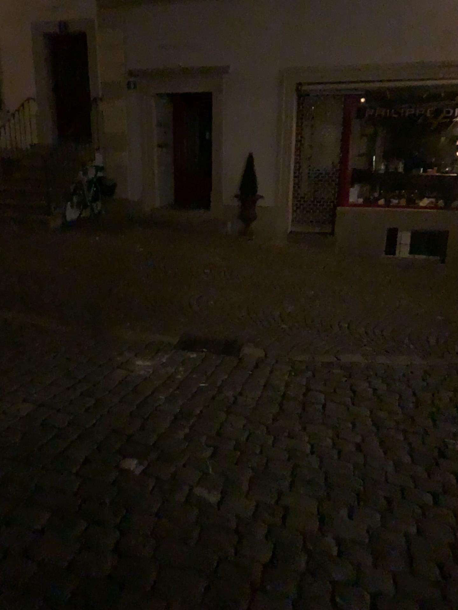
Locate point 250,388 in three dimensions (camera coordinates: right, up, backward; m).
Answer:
(0.15, -0.62, -3.50)

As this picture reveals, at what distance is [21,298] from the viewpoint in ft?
16.4

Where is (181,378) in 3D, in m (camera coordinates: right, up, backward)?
(-0.32, -0.56, -3.54)

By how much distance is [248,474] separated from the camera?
244 centimetres

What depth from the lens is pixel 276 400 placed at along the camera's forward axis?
3.34m

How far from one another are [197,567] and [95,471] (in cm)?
73

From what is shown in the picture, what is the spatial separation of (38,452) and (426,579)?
1.75 meters

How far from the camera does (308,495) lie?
2.31m

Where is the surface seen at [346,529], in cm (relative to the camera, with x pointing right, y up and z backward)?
(49, -95, -210)

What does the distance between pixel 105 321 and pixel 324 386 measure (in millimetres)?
2053

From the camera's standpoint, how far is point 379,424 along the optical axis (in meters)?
3.10

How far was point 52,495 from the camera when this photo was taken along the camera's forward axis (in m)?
2.13

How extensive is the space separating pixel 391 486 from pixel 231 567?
0.98m

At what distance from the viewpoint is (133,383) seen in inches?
132

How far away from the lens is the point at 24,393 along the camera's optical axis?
3.04 metres

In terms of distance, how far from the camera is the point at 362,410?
10.8 feet

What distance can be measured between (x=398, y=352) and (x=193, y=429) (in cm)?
238

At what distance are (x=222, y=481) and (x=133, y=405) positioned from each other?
0.90 meters
